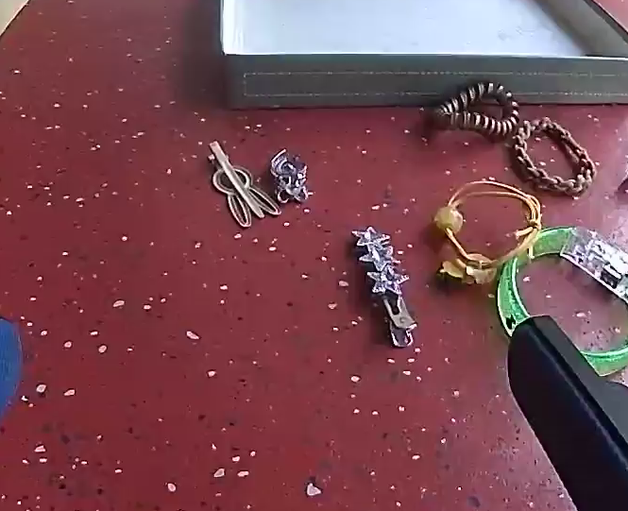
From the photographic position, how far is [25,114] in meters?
0.330

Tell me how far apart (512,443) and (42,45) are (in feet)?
1.336

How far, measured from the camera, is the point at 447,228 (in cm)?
26.5

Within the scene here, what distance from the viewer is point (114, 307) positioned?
9.34 inches

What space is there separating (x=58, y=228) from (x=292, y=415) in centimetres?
14.7

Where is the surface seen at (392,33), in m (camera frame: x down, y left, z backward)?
(-0.159, -0.059, -0.398)

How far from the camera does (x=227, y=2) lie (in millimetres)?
368

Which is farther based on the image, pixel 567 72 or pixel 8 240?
pixel 567 72

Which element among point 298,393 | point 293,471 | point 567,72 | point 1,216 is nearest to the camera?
point 293,471

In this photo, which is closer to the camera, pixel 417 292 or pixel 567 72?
pixel 417 292

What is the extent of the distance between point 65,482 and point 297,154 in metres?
0.202

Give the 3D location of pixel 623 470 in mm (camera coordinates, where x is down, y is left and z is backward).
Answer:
(34, -46, -75)

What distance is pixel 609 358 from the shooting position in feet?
0.687

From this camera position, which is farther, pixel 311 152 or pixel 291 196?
pixel 311 152

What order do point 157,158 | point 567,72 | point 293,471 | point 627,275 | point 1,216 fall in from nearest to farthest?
point 293,471, point 627,275, point 1,216, point 157,158, point 567,72

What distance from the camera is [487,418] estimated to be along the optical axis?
20.9 centimetres

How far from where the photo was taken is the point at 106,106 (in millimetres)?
337

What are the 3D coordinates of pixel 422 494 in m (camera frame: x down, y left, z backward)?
(0.084, -0.038, -0.190)

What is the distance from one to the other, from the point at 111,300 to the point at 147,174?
8.4cm

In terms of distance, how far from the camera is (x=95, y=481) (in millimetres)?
185

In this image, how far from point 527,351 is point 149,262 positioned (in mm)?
186

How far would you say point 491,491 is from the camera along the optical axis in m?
0.189

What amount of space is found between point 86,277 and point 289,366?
0.100m
